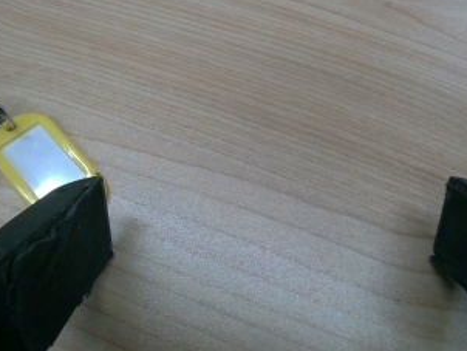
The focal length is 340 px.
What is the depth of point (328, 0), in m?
0.144
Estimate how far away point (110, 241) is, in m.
0.094
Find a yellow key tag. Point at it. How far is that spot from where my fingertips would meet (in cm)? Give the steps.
Where the fingertips would meet: pixel (268, 186), depth ≈ 11.2 cm
Yellow key tag: pixel (39, 160), depth ≈ 10.7 cm
Forward = object depth − fingertip depth = 10.7 − 11.2 = -0.5 cm
Right of the fingertips ≈ -7.4 cm
Down from the fingertips ≈ -0.9 cm
Straight-line distance = √(forward² + right² + down²) = √((-0.5)² + (-7.4)² + (-0.9)²) = 7.5 cm
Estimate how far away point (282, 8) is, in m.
0.141
